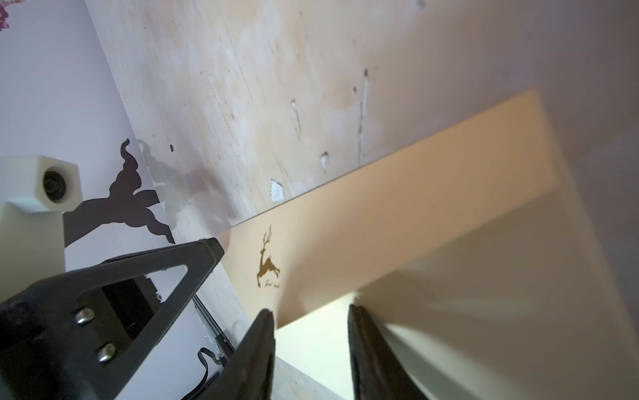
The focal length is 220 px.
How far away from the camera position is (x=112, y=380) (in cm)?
11.5

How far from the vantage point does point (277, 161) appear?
0.352 feet

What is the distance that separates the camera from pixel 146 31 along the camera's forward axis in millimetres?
186

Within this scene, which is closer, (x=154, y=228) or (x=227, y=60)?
(x=227, y=60)

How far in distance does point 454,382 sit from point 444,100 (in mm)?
82

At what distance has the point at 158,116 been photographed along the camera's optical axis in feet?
0.800

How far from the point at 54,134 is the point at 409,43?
599mm

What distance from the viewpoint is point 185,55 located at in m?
0.144

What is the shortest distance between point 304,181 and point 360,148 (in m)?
0.033

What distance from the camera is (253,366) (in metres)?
0.067

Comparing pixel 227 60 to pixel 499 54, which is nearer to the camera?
pixel 499 54

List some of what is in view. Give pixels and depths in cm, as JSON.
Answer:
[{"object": "gold deer emblem", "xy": [267, 265], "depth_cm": 14.4}]

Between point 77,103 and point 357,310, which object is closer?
point 357,310

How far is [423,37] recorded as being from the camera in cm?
5.0

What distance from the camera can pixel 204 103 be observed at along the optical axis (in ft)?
0.479

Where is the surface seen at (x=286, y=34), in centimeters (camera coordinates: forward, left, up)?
(7.9, 0.9, 5.2)

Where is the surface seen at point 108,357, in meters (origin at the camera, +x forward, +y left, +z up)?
(0.117, 0.106, -0.080)

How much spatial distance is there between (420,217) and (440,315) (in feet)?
0.097
